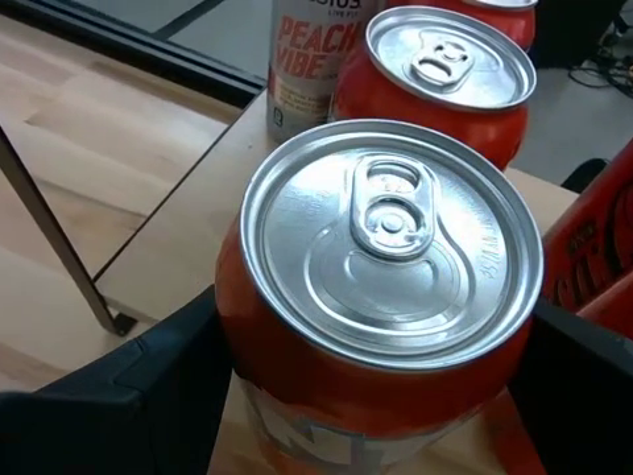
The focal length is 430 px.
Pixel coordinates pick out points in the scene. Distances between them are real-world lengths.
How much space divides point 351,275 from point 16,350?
0.733 ft

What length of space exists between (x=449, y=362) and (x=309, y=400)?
0.024 metres

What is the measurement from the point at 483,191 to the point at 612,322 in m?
0.074

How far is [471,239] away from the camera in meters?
0.077

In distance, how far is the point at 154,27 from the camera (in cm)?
185.7

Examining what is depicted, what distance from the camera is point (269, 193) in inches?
3.10

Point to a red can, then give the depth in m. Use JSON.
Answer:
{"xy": [376, 285], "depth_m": 0.071}

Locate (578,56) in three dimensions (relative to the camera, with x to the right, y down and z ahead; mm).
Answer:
(1372, -949, 2159)

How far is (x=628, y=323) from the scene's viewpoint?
4.46 inches

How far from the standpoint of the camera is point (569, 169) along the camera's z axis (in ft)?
5.602

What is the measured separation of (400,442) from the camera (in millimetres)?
77

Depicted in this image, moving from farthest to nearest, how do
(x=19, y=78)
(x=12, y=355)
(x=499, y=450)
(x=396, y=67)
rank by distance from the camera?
(x=19, y=78) > (x=12, y=355) > (x=499, y=450) > (x=396, y=67)

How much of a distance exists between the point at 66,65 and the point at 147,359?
374 millimetres

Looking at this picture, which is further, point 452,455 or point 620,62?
point 620,62

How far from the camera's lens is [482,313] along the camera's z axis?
69 millimetres

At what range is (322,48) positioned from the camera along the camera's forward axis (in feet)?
0.684

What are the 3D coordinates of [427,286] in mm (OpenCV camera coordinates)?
(19, 8, 71)
